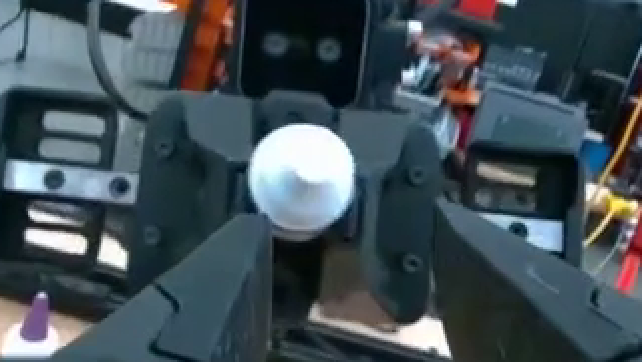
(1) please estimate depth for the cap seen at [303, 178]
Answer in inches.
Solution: ~4.7 in
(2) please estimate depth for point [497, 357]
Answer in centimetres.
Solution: ~8.3 cm
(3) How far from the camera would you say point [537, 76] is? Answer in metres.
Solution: ~4.817 m
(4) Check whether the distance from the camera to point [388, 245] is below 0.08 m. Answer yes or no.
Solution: no
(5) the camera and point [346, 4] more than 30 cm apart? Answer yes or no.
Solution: no
